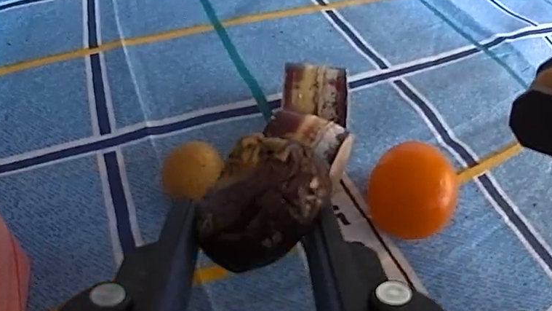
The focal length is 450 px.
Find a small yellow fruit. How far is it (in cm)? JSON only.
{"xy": [192, 166], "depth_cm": 16.4}
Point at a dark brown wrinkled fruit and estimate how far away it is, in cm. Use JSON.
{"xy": [273, 186], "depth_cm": 10.2}
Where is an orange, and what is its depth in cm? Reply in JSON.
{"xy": [414, 179], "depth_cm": 14.9}
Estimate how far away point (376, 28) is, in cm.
28.1
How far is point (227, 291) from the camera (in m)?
0.142
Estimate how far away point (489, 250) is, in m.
0.156
